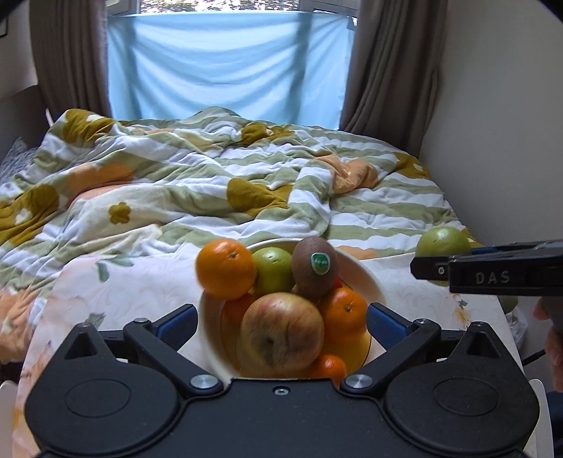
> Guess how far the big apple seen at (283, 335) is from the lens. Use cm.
18.8 cm
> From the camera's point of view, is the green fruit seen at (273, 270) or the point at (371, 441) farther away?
the green fruit seen at (273, 270)
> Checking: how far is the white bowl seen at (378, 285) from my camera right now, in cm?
27.5 cm
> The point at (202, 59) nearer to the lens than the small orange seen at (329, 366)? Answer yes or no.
no
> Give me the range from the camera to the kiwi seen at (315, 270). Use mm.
232 mm
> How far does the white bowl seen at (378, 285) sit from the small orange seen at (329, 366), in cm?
11.4 cm
